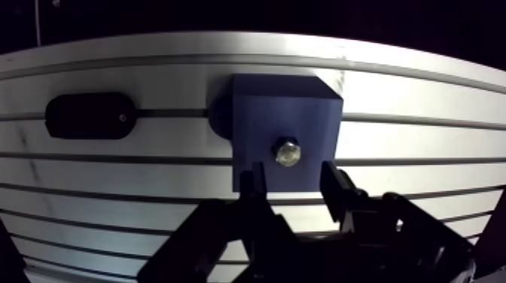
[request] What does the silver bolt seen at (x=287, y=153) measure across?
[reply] Around 17mm
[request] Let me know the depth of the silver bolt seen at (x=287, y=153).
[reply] Around 189mm
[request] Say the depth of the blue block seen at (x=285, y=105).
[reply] Around 185mm
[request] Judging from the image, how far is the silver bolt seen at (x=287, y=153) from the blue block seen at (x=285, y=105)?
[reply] Around 31mm
